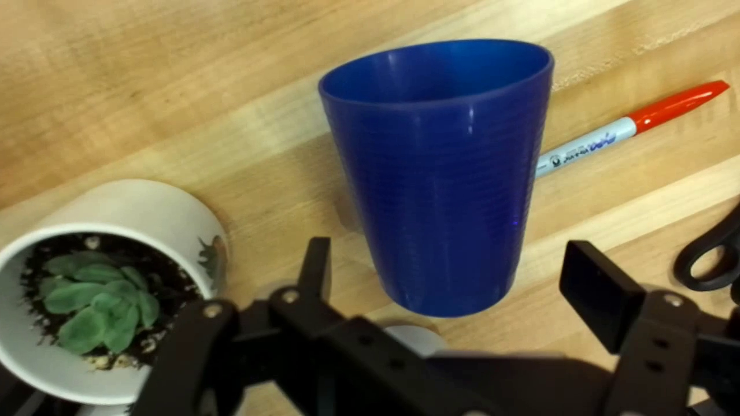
The width across the blue cup at (445, 191) works out to 0.067 m.
Relative to the camera, the succulent at (104, 301) sits at a depth of 0.163 m.
Between the red-capped marker at (600, 138) and the white pot at (156, 203), the greater distance from the camera belongs to the red-capped marker.
